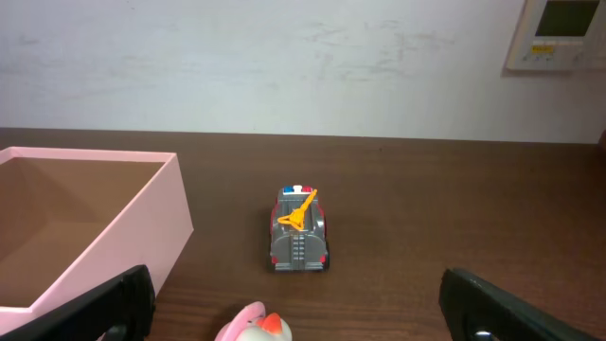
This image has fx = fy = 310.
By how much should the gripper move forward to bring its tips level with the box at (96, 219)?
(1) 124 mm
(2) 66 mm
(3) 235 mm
3
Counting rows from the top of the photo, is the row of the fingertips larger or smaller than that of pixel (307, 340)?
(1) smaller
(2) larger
1
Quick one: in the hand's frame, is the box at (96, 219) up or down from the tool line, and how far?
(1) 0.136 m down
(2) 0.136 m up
1
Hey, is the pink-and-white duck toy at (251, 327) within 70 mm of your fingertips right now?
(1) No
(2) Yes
1
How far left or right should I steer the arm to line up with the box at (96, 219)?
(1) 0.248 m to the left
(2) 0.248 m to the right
1
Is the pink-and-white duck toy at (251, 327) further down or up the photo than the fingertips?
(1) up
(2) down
2
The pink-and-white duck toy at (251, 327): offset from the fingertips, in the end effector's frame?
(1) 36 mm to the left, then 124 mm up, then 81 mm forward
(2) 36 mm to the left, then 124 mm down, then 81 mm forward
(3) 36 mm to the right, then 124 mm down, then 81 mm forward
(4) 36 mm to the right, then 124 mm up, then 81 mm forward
2
